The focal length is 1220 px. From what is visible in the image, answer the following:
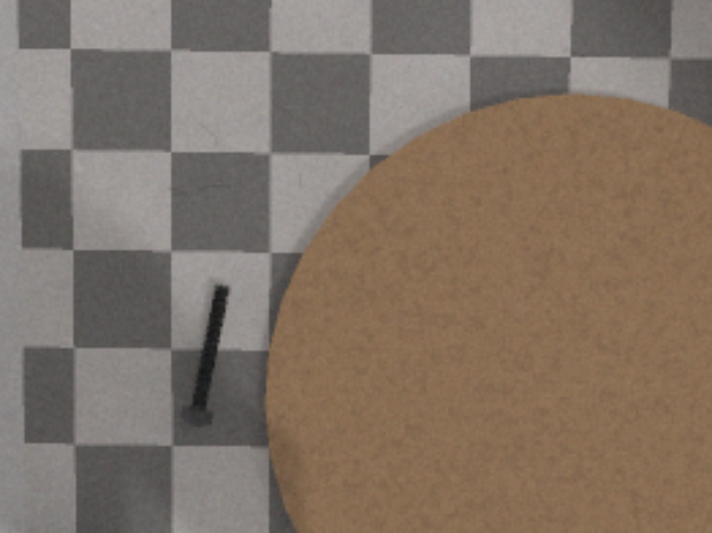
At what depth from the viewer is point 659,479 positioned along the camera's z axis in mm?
203

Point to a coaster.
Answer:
(569, 395)

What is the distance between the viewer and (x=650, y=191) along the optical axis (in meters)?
0.20

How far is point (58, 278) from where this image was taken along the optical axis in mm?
209

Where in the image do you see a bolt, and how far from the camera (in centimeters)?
(207, 363), 20.5 centimeters

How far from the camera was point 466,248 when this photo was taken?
20.2 centimetres
